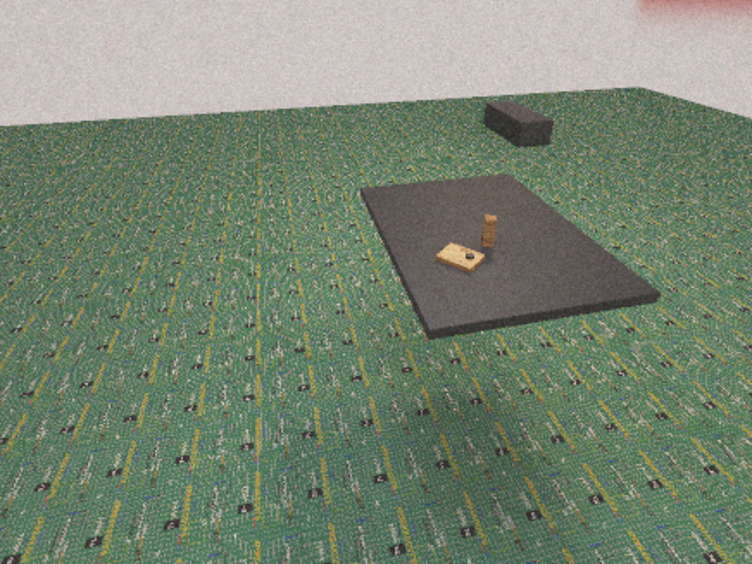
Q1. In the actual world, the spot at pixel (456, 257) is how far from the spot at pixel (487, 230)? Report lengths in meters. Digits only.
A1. 0.12

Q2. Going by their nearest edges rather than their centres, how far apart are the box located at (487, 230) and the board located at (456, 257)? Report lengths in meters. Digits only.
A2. 0.05

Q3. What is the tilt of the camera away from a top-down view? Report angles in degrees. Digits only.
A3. 54

